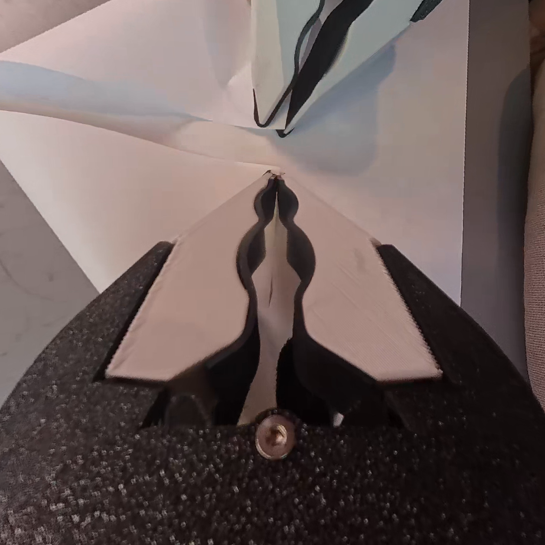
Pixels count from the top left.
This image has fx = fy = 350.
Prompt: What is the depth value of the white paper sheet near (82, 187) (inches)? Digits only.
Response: 5.5

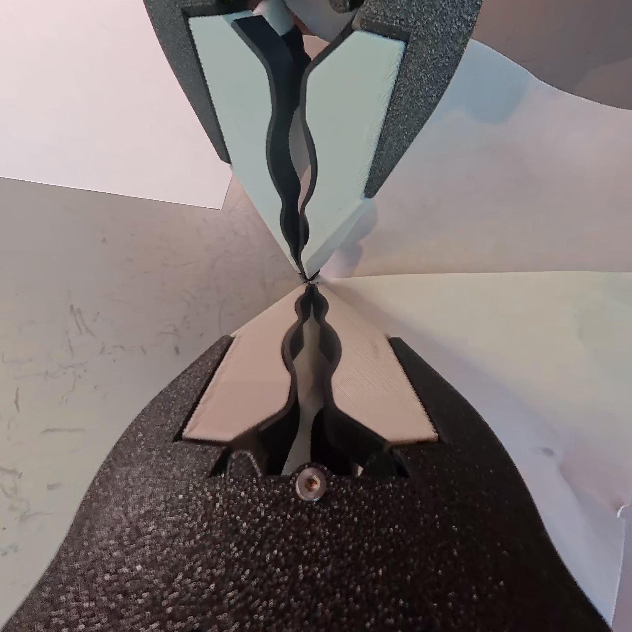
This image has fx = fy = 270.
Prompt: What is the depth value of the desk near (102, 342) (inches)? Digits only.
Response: 6.4

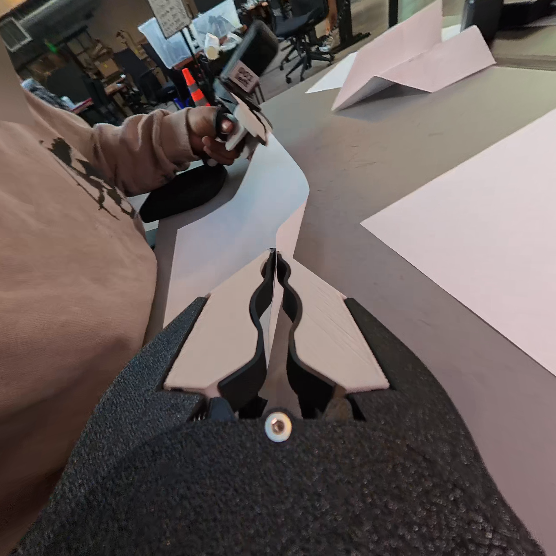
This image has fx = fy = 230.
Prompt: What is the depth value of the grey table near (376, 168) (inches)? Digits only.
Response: 11.7

